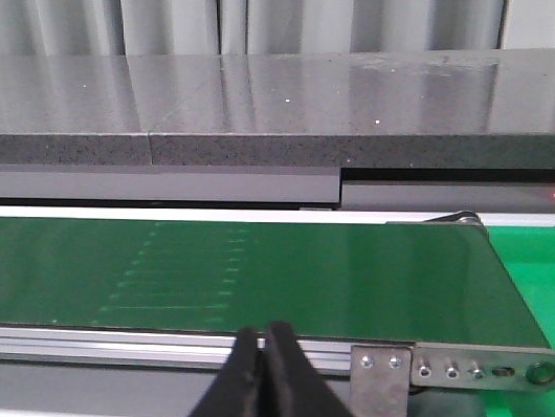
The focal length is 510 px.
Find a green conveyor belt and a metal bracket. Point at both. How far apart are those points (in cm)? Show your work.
Green conveyor belt: at (242, 268), depth ≈ 36.7 cm
Metal bracket: at (382, 387), depth ≈ 29.5 cm
Difference across the image ≈ 10.4 cm
Depth difference = 36.7 − 29.5 = 7.2 cm
Total distance = √(difference across the image² + depth difference²) = √(10.4² + 7.2²) = 12.6 cm
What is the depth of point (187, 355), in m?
0.311
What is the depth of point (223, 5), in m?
1.028
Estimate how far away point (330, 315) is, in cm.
31.2
